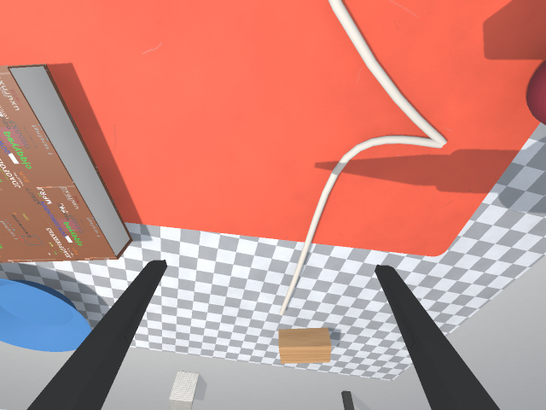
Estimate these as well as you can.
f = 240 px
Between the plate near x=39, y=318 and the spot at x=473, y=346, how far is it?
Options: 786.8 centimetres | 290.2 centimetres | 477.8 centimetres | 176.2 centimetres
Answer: 290.2 centimetres
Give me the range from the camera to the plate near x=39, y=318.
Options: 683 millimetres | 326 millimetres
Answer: 326 millimetres
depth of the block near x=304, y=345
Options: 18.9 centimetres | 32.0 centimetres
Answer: 32.0 centimetres
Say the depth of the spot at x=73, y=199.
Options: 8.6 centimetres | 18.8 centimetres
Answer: 18.8 centimetres
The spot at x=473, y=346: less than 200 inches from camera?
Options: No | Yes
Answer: Yes
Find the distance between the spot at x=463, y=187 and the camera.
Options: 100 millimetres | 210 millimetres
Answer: 210 millimetres
